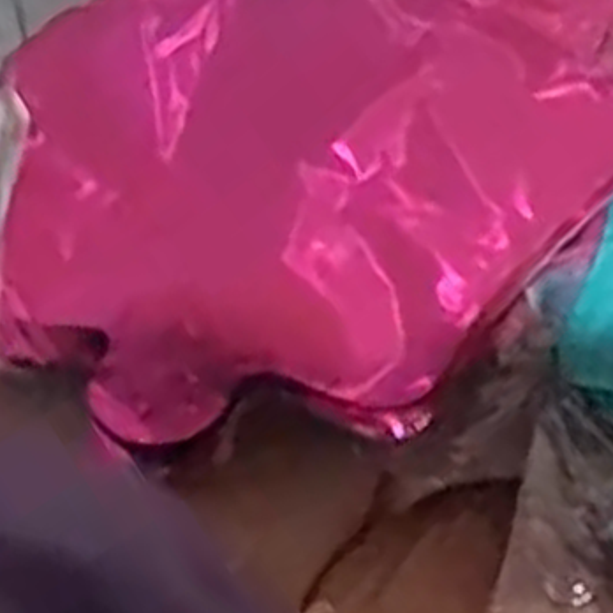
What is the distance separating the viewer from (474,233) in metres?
0.454

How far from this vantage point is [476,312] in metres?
0.434

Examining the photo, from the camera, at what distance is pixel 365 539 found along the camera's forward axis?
415mm

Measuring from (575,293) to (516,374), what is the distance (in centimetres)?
3.8

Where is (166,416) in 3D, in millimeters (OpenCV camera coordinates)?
(-43, 33, 418)

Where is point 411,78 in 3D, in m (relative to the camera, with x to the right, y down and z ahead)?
(0.040, -0.086, 0.505)

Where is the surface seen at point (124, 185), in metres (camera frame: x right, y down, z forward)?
(-0.065, -0.043, 0.481)

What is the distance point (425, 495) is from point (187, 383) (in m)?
0.082

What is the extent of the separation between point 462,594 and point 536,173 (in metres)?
0.153

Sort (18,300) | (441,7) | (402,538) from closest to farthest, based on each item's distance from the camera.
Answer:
1. (402,538)
2. (18,300)
3. (441,7)

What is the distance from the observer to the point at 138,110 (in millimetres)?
497

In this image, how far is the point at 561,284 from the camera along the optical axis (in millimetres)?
446

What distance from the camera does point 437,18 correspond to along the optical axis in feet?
1.743

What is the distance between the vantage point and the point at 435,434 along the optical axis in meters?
0.416

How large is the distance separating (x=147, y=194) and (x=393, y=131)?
0.092 meters

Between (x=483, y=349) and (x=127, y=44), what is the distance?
0.194 metres

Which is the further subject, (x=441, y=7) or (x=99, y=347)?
(x=441, y=7)

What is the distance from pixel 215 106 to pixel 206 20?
2.32 inches

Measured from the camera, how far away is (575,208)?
461 mm

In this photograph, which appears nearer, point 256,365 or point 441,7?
point 256,365

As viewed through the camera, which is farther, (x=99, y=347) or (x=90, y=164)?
(x=90, y=164)

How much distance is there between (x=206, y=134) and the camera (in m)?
0.490

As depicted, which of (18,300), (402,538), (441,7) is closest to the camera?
(402,538)
